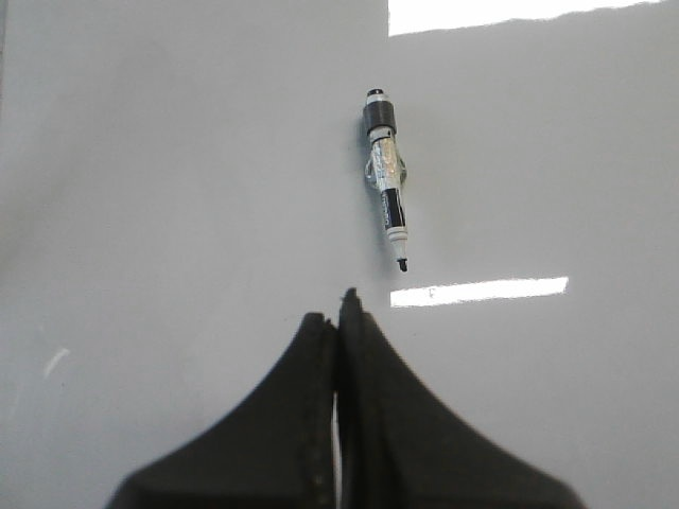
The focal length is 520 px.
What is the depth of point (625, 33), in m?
0.41
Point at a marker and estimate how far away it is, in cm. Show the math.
Position in the image: (385, 169)
Edge pixels: (368, 181), (403, 179)
Span in pixels = sqrt((403 - 368)^2 + (181 - 179)^2) = 35 px
Actual span: about 2.7 cm
Distance = focal length * actual span / span in pixels = 520 * 2.7 / 35 = 40.1 cm
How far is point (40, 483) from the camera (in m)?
0.35
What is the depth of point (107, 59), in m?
0.43
